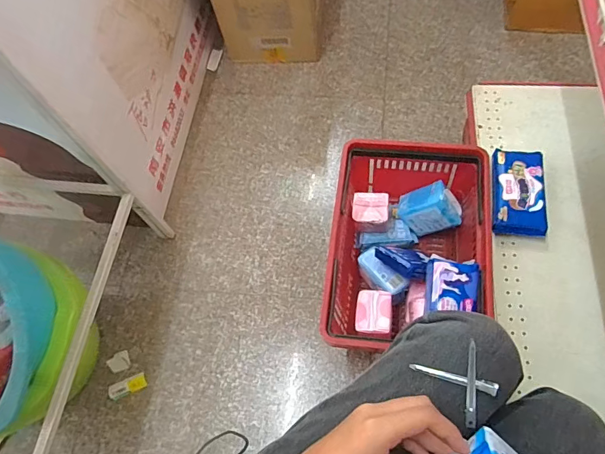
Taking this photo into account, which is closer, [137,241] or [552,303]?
[552,303]

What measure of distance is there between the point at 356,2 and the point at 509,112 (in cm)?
67.8

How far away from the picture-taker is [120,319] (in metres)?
0.988

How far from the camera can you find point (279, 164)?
112.6 cm

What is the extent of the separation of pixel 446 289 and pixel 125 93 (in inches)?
29.23

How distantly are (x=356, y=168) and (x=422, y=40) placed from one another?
541mm

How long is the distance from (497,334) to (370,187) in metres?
0.583

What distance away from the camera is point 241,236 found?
1.048 meters

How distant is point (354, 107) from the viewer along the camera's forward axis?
1176 millimetres

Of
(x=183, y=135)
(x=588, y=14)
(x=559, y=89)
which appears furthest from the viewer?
(x=183, y=135)

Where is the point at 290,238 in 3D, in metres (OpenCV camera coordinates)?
(-0.026, 0.032, 1.031)

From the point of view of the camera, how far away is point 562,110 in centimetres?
88.0

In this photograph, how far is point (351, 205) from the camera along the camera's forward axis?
2.867 feet

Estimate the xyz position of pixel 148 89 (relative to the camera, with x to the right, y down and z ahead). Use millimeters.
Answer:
(-332, -298, 1000)

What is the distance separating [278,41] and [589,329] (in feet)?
3.370

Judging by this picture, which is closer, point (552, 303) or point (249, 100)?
point (552, 303)

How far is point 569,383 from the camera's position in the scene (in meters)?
0.636

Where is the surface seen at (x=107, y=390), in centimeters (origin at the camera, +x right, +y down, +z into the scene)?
(-40.7, 34.8, 91.3)

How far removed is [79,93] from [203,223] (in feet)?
1.279

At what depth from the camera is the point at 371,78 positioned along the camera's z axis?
3.983ft

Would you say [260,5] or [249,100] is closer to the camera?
[260,5]

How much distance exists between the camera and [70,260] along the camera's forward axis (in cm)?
109.2

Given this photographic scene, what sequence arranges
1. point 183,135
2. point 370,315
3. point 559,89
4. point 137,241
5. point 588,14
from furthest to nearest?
point 183,135, point 137,241, point 559,89, point 370,315, point 588,14
